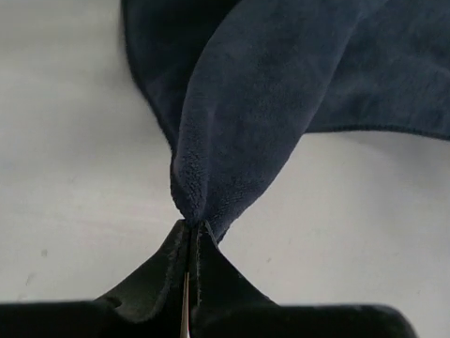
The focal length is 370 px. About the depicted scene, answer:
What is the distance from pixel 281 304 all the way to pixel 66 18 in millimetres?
337

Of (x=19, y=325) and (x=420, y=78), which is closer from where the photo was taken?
(x=19, y=325)

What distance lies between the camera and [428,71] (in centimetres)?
34.2

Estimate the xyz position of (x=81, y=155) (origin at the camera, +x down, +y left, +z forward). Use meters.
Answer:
(-0.010, 0.106, 0.266)

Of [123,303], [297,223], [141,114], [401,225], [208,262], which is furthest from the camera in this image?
[401,225]

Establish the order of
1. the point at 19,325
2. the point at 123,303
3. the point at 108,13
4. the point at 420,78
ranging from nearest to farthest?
the point at 19,325
the point at 123,303
the point at 108,13
the point at 420,78

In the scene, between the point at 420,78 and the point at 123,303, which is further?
the point at 420,78

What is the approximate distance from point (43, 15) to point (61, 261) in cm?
17.8

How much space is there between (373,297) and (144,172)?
37.2 cm

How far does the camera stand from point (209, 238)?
0.118 metres

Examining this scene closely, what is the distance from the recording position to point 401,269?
0.510 meters

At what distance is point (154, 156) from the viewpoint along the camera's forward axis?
0.293m

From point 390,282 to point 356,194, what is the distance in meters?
0.165

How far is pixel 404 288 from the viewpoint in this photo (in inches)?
20.69

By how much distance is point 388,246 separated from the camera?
48.1 centimetres

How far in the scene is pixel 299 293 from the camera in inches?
16.54

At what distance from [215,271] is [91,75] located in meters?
0.209

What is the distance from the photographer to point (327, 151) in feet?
1.261

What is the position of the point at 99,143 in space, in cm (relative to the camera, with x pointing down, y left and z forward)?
(-1.9, 9.4, 27.0)

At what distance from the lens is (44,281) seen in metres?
0.276

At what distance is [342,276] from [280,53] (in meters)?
0.316

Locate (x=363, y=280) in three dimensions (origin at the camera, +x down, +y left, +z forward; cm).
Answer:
(14.2, -17.6, 47.2)

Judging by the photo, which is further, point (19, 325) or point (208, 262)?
point (208, 262)
